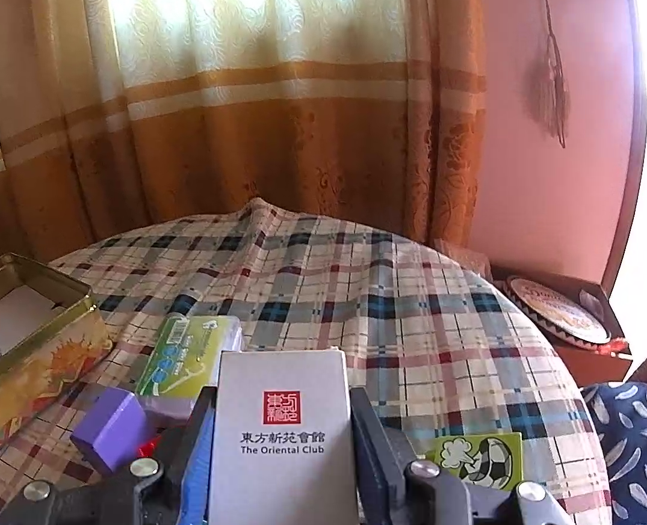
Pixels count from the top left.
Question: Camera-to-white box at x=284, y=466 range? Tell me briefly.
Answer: 8.8 cm or so.

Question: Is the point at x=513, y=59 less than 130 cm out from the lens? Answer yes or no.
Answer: yes

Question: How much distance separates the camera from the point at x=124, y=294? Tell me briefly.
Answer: It's roughly 31.2 cm from the lens.

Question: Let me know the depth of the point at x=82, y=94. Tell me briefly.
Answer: Somewhere near 58.9 cm.

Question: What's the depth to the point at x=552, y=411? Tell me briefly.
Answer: The depth is 16.7 cm.

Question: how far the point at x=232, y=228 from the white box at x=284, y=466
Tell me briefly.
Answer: I'd say 34.0 cm.

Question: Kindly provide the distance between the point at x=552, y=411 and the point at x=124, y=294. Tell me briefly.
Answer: Somewhere around 35.3 cm.

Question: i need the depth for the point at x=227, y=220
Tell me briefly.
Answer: It's roughly 42.7 cm from the lens.

